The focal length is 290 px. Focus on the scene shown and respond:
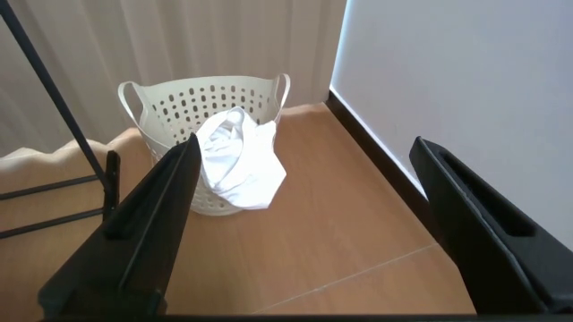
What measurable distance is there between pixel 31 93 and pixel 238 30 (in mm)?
724

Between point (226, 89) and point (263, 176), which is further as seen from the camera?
point (226, 89)

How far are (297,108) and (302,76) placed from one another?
17.0cm

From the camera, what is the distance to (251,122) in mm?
737

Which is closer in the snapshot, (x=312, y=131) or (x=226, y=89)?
(x=226, y=89)

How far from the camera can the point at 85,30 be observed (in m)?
0.925

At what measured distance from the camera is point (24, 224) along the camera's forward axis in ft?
2.962

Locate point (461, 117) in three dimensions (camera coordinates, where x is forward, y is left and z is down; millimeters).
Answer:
(768, -465, -115)

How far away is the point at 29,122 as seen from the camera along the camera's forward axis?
3.250ft

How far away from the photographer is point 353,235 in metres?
0.942

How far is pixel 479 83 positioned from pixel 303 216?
2.035 feet

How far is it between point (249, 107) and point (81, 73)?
569 millimetres

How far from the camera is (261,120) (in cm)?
102.9

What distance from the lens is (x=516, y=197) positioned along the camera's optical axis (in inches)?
26.61

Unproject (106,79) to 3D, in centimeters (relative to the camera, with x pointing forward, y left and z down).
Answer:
(104.6, 64.4, -29.6)

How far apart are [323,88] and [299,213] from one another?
26.15 inches

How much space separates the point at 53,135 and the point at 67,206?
30.1 cm

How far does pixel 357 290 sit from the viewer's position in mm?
815

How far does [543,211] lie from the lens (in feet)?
2.059

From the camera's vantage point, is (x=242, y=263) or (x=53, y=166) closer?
(x=242, y=263)

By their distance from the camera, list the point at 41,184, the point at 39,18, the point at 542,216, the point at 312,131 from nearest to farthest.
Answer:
the point at 542,216
the point at 39,18
the point at 41,184
the point at 312,131

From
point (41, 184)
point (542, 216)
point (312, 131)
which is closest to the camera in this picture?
point (542, 216)

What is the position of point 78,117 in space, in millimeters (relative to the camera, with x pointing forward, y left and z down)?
(1072, 764, -161)
